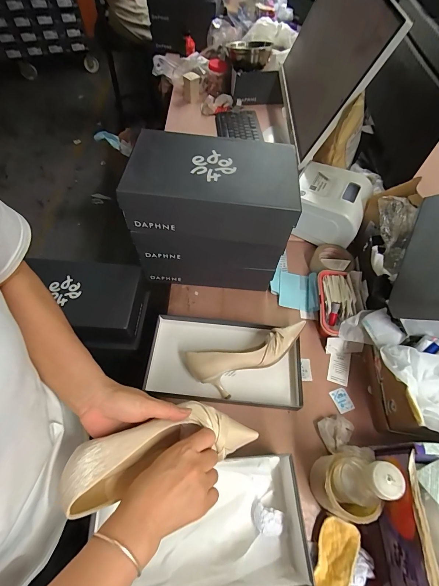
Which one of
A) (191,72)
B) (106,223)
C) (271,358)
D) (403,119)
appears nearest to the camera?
(271,358)

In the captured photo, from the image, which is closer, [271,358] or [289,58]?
[271,358]

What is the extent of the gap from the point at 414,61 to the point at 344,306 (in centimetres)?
55.9

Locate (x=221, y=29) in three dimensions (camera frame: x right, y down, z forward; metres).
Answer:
(0.008, -1.031, 1.140)

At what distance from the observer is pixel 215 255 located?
58.4 centimetres

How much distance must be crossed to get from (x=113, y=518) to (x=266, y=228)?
0.44m

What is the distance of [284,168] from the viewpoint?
0.52 m

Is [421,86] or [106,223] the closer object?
[421,86]

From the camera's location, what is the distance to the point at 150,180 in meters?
0.48

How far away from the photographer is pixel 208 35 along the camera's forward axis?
3.789 ft

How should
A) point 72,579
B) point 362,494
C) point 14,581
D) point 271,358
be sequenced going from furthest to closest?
point 271,358 → point 362,494 → point 14,581 → point 72,579

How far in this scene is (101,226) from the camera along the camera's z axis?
5.493 feet

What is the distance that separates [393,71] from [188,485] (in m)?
0.94

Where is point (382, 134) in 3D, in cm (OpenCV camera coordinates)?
(47.3, -45.9, 84.3)

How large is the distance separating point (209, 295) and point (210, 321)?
0.08 metres

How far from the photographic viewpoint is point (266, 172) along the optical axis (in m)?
0.51

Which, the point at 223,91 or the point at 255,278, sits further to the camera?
the point at 223,91

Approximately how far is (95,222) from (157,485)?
163.0 cm

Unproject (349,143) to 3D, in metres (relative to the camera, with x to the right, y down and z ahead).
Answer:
(0.352, -0.404, 0.789)

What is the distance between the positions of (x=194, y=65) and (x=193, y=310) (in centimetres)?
92.5

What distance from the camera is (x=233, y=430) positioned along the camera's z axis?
0.41 m

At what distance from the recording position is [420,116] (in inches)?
28.66

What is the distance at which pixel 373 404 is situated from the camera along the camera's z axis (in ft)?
1.91
